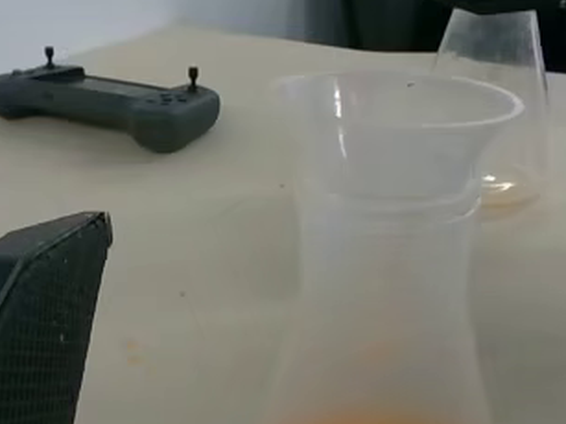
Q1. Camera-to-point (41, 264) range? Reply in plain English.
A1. 7.6 centimetres.

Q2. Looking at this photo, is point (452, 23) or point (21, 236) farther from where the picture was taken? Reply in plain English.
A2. That would be point (452, 23).

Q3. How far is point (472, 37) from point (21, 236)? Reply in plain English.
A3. Somewhere around 34.4 centimetres.

